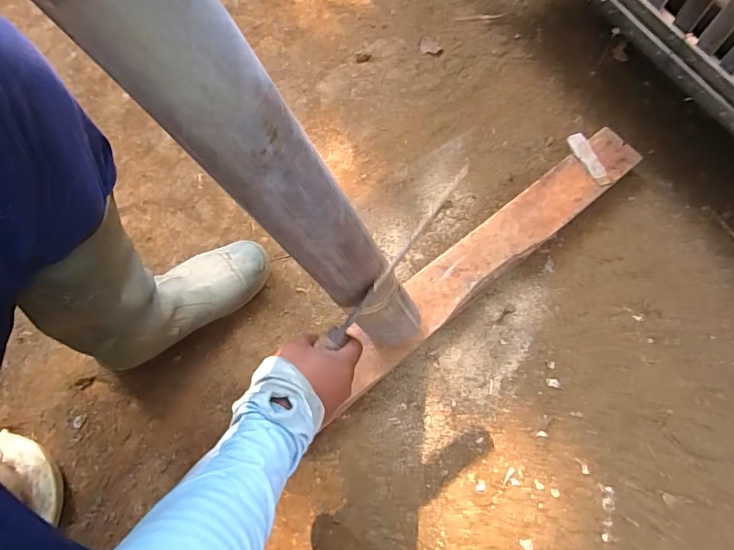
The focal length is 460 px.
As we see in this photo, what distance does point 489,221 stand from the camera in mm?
737

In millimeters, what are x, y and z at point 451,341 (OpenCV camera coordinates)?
(128, 103, 703)

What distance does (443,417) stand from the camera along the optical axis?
659 mm

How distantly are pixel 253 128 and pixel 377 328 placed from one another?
348 millimetres

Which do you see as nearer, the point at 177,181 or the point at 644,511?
the point at 644,511

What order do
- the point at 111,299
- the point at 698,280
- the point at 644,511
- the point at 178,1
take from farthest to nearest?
the point at 698,280, the point at 644,511, the point at 111,299, the point at 178,1

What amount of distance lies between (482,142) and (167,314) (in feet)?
2.001

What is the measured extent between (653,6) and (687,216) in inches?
14.10

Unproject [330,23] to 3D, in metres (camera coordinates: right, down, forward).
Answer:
(-0.074, -0.503, 0.912)

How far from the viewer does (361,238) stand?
447mm

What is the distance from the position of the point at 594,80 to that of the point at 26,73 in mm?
925

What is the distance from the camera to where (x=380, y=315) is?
1.854 ft

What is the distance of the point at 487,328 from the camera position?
71.2 centimetres

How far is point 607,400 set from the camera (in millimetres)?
686

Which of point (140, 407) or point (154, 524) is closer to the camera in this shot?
point (154, 524)

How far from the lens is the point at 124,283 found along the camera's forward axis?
510mm

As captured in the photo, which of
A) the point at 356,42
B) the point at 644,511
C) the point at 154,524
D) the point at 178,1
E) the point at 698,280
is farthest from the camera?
the point at 356,42

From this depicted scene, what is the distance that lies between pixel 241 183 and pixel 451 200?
515mm

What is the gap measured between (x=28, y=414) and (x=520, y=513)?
2.294ft

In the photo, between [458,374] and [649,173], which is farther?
[649,173]

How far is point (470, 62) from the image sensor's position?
0.899 m

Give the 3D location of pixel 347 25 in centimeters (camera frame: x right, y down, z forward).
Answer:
(-4.0, -50.0, 91.5)

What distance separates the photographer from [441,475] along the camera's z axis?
0.631 meters
